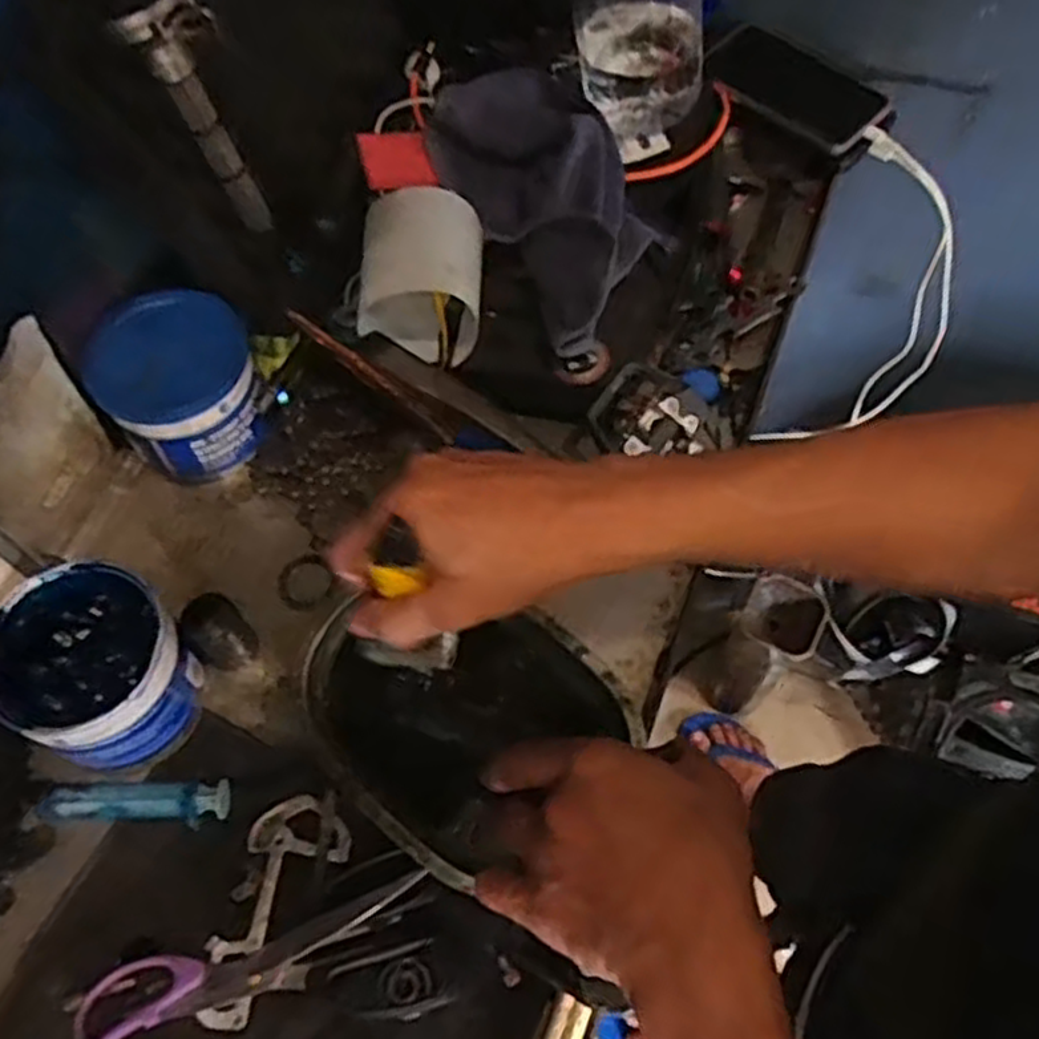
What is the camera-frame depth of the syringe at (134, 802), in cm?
54.7
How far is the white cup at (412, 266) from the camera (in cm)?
63.6
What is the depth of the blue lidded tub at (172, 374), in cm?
63.9
